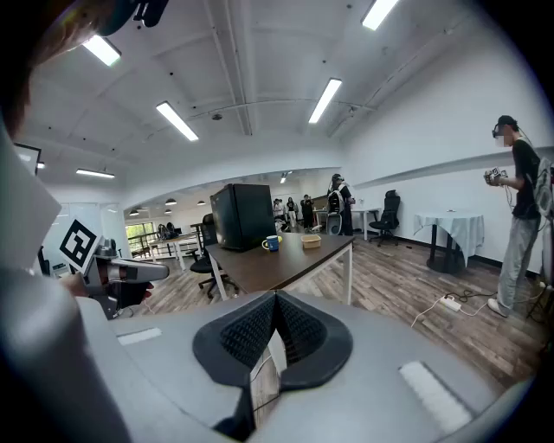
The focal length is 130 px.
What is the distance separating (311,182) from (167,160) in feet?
19.318

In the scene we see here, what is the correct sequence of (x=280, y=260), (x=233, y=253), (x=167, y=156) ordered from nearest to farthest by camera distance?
(x=280, y=260) → (x=233, y=253) → (x=167, y=156)

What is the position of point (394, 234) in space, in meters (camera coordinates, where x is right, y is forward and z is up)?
(2.805, 2.478, -0.281)

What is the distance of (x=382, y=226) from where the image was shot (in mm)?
2466

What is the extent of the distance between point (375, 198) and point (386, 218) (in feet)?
2.520

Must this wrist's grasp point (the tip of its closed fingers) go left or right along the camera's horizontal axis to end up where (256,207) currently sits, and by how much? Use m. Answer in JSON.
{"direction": "left", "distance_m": 0.149}

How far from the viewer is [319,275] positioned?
1869 millimetres

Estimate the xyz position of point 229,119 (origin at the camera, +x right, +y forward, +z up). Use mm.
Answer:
(-1209, 2807, 2684)

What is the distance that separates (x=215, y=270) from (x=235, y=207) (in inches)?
38.54

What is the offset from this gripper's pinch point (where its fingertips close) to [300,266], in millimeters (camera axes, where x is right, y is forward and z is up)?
(118, 459, -144)

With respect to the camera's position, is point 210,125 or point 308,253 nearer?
point 308,253

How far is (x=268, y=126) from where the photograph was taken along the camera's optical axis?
3361mm

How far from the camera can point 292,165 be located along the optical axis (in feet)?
12.280

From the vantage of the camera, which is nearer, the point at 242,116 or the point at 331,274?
the point at 331,274

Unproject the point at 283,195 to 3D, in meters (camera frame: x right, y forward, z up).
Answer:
(0.348, 6.035, 1.230)

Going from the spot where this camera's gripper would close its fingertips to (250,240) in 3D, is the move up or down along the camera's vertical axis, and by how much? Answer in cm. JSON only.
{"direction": "down", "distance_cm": 8.6}

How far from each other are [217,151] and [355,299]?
440.8 centimetres

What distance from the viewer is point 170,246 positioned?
3.876 m

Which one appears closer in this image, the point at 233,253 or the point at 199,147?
the point at 233,253

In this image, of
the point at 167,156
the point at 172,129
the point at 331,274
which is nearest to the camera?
the point at 331,274

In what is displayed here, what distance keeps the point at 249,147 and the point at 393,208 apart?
4044 mm

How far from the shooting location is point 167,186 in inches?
124.77

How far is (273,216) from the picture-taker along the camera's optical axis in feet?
3.863

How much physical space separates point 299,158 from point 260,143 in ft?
4.141

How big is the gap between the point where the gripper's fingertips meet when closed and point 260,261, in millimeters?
616

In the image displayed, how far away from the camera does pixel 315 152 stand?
380.0cm

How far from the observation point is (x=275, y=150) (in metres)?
3.610
